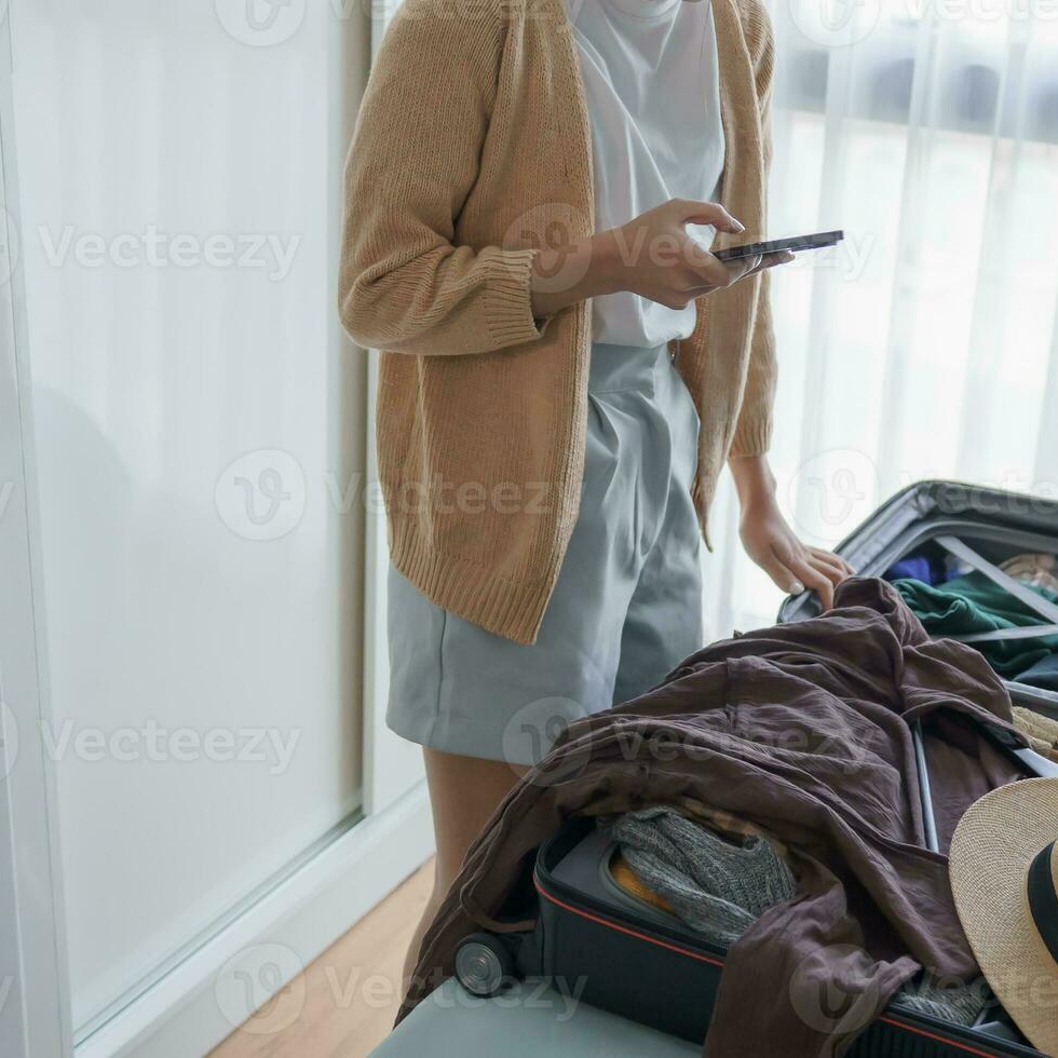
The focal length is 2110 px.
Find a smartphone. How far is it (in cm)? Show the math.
Pixel: (781, 245)
Opposite edges: (716, 254), (841, 236)
Size in the image = √((841 − 716)² + (254 − 236)²) = 126 px
Physical size ≈ 10.0 cm
Depth = focal length × physical size ÷ size in the image = 2110 × 10.0 ÷ 126 = 167.5 cm
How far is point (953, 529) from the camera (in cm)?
225.5
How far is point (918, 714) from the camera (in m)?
1.683
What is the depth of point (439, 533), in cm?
187.6
